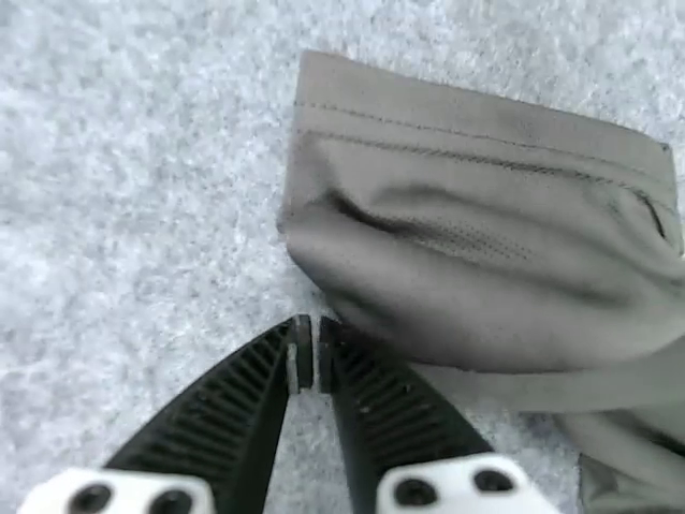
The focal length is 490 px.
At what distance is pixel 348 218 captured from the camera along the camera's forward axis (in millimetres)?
118

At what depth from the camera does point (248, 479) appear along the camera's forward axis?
0.281 feet

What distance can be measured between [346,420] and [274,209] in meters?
0.051

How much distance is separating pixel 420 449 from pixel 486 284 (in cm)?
5.3

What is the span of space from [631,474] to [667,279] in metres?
0.060

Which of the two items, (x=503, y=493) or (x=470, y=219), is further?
(x=470, y=219)

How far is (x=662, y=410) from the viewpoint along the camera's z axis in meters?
0.140

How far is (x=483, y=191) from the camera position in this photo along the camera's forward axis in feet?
0.409

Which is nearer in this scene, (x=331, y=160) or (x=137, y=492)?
(x=137, y=492)

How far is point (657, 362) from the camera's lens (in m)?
0.137

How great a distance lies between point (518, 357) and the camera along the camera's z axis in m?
0.132

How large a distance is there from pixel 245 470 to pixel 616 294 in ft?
0.345

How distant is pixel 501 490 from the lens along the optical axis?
76 mm

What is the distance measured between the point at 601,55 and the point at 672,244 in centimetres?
5.5

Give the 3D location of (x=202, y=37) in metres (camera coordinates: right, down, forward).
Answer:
(-0.031, -0.049, 0.107)

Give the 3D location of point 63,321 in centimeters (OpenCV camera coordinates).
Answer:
(-6.2, 1.4, 10.9)

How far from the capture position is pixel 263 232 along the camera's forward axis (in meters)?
0.117

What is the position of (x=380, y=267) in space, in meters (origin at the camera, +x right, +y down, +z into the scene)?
(0.009, 0.003, 0.117)

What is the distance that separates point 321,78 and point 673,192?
0.100 meters

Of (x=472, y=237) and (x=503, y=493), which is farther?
(x=472, y=237)

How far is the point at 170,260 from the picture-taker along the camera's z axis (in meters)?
0.113
